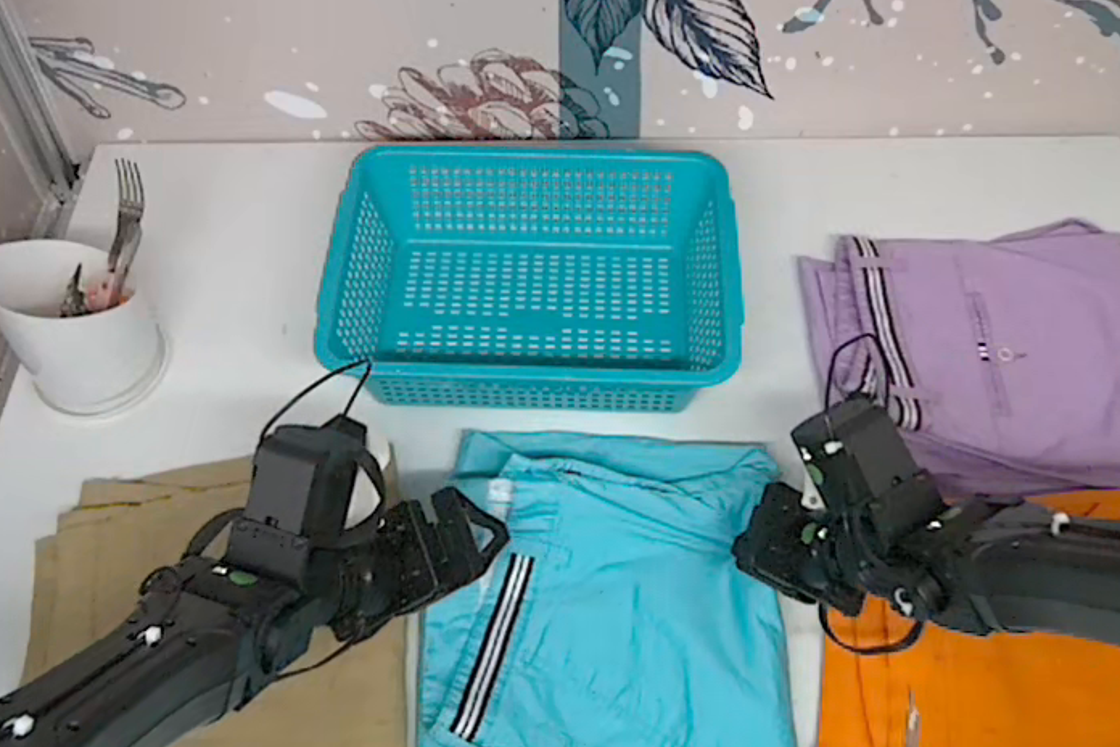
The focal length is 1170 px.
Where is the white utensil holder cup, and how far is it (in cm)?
(23, 287), 101.7 cm
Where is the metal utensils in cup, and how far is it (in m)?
(110, 287), 1.020 m
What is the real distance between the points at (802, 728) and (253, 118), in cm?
80.8
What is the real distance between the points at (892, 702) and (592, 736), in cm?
22.1
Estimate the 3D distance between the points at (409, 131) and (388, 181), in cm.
15.0
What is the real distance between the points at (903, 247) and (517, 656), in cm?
54.3
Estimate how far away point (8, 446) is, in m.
1.044
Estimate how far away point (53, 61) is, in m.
1.189
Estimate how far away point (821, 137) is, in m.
1.250
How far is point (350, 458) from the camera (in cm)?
72.8
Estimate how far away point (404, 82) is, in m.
1.220
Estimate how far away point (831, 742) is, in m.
0.851
